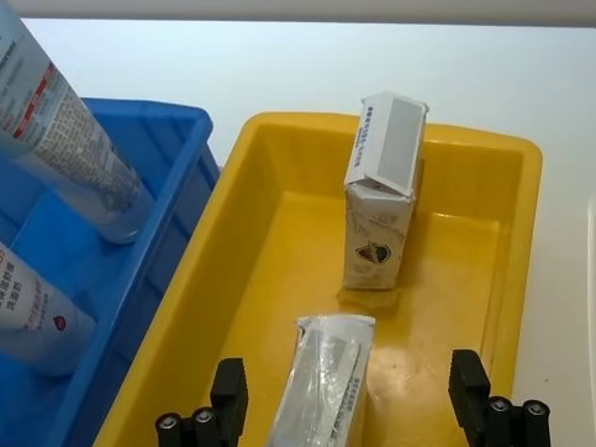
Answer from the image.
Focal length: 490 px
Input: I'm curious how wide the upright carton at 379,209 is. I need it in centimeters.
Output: 3
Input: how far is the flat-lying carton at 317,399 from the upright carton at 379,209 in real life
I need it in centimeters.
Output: 10
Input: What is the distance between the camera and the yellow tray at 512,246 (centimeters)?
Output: 24
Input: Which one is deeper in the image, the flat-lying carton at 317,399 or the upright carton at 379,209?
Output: upright carton
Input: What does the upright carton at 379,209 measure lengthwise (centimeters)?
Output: 12
